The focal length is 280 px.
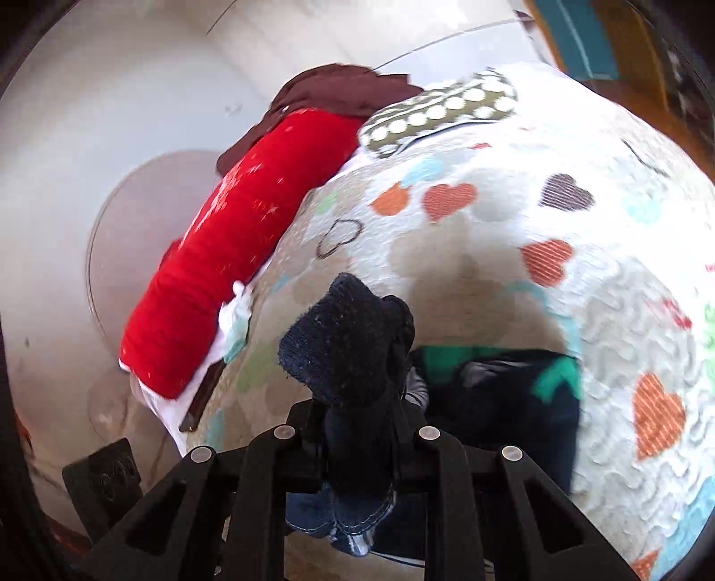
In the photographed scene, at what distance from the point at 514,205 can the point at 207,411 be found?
0.534m

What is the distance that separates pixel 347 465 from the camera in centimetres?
7.8

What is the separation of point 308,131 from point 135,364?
74.2 cm

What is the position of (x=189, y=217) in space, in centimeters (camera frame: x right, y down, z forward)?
(-97.8, -54.1, 136.4)

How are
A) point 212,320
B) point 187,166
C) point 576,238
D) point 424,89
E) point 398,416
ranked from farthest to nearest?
point 187,166 > point 424,89 > point 212,320 > point 576,238 > point 398,416

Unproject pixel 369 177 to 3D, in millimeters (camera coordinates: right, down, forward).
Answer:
(36, -294, 568)

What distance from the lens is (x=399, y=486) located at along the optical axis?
65 millimetres

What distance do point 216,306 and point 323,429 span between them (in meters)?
0.548

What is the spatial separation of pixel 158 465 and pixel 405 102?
1.620 meters

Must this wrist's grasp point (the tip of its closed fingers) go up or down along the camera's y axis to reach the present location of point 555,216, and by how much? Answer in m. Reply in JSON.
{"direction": "up", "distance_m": 0.135}

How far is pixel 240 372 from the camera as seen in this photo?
0.405 metres

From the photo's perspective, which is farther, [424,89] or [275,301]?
[424,89]

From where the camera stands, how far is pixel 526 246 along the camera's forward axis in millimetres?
231

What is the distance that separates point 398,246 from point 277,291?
242 mm

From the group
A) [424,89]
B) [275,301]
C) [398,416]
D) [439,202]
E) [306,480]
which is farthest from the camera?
[424,89]

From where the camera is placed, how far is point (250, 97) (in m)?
1.710

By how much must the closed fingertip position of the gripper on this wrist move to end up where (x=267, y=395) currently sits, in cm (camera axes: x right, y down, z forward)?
(-11.4, 7.8, 20.5)

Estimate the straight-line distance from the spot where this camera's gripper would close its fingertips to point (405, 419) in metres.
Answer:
0.046

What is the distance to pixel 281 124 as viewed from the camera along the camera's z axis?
2.195 ft

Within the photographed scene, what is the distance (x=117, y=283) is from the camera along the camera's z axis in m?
1.026

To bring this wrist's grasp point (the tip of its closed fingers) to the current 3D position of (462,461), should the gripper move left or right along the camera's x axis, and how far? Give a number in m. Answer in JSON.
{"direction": "right", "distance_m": 0.029}

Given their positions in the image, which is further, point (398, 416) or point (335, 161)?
point (335, 161)

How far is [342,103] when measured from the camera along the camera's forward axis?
0.699m

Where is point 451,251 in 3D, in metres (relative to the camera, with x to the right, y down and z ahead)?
(0.111, -0.063, 0.291)

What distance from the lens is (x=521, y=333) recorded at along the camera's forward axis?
0.625 ft

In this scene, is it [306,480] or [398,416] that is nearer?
[306,480]

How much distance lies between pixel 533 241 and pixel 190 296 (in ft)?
1.941
